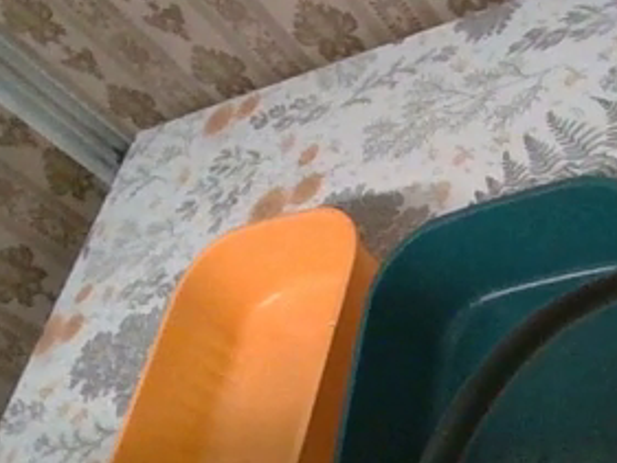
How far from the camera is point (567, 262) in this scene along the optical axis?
0.459m

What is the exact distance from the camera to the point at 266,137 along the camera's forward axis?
0.776 metres

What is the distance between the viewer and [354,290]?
48.8cm

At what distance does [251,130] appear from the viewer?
803mm

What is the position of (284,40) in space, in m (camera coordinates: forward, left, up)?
(0.798, 0.020, 0.171)

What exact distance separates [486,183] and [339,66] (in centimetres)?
25.3

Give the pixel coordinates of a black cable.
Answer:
(545, 332)

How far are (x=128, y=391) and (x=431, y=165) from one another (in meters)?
0.302

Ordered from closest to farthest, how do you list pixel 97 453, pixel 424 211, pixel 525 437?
1. pixel 525 437
2. pixel 424 211
3. pixel 97 453

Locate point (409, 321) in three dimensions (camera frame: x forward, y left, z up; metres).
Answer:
(0.483, -0.058, -0.051)

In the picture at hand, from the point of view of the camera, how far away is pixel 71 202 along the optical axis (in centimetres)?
99.4

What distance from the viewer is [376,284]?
468mm

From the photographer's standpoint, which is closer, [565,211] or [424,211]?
[565,211]

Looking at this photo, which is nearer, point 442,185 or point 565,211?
point 565,211

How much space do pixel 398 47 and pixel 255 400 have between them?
32.0 cm

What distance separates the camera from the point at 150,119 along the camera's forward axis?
3.192 feet

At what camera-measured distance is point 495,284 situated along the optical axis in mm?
488

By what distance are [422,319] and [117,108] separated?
23.06 inches
